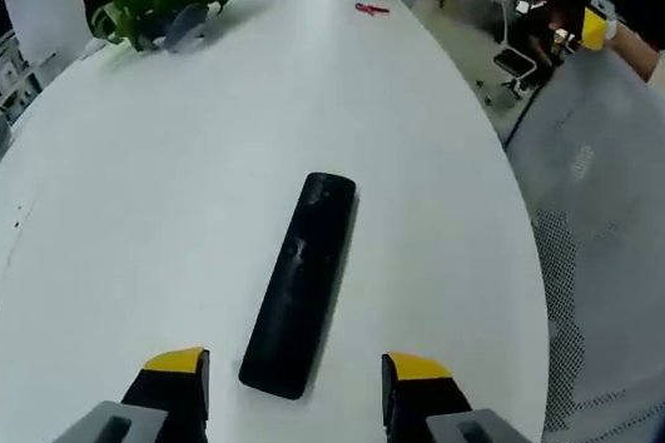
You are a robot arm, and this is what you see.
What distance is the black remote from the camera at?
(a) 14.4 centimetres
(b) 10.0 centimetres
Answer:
(a) 14.4 centimetres
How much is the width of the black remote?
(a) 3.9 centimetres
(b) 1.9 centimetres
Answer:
(a) 3.9 centimetres
